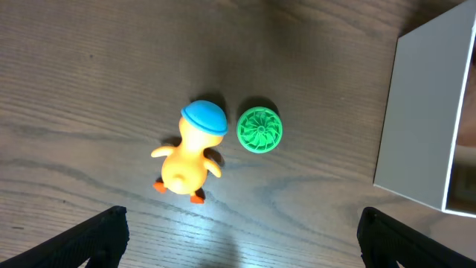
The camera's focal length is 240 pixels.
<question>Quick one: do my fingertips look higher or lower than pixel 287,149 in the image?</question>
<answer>In the image, the fingertips appear lower than pixel 287,149.</answer>
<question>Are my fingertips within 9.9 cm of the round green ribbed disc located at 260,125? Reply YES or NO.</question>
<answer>NO</answer>
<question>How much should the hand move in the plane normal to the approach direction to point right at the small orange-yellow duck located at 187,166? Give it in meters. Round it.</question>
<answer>It's 0.05 m to the left and 0.07 m down.</answer>
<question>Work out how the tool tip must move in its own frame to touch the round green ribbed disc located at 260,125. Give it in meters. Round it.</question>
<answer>The fingertips will meet the round green ribbed disc located at 260,125 after a gripper-frame move of 0.02 m to the right, 0.04 m down and 0.17 m forward.</answer>
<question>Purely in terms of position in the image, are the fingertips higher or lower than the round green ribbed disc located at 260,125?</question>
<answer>The fingertips are lower in the image.</answer>
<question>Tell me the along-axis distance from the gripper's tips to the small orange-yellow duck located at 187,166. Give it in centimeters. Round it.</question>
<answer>That'd be 14 cm.</answer>
